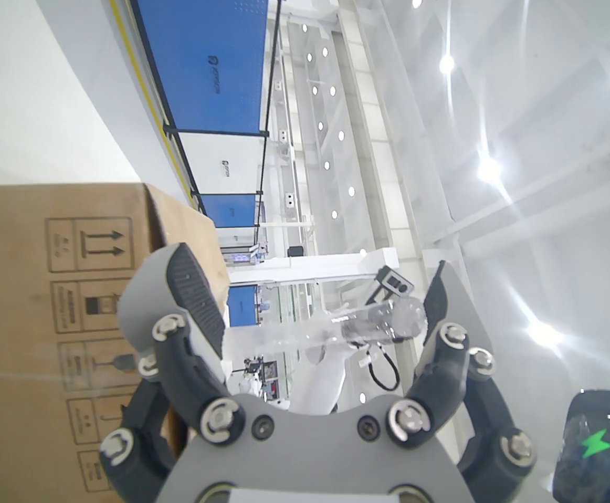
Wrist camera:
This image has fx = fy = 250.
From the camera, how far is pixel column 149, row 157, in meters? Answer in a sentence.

Along the camera's viewing axis, pixel column 149, row 157 is 2.345 meters out.

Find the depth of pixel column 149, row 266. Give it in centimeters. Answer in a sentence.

The distance from the camera to pixel column 149, row 266 is 9.4 centimeters.

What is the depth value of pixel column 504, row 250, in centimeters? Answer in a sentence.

The camera sees pixel column 504, row 250 at a depth of 356.6 centimeters.

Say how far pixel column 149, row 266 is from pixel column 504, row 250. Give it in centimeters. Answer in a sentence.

Measured point to point, pixel column 149, row 266 and pixel column 504, row 250 are 463.3 centimeters apart.

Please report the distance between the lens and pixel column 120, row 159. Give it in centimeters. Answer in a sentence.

From the lens, pixel column 120, row 159 is about 45.7 centimeters away.

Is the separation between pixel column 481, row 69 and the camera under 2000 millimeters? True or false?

False

